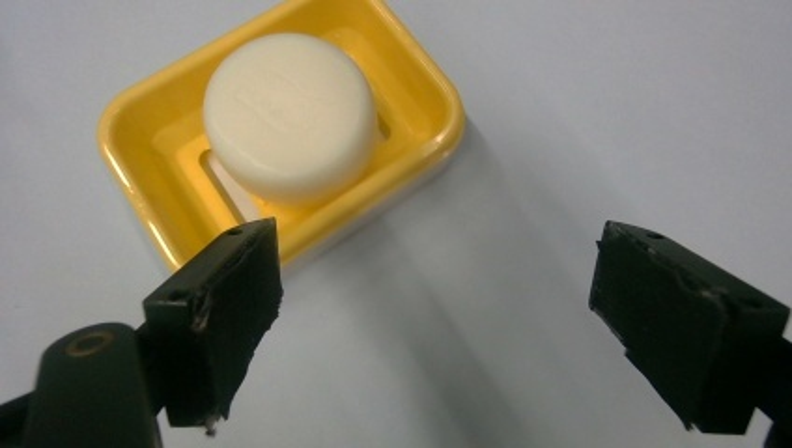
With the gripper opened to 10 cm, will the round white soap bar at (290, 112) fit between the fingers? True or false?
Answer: true
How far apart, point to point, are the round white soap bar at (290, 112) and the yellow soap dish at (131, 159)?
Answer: 6.9 cm
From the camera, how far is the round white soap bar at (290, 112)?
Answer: 14.8 cm
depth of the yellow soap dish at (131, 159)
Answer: 16.0 cm
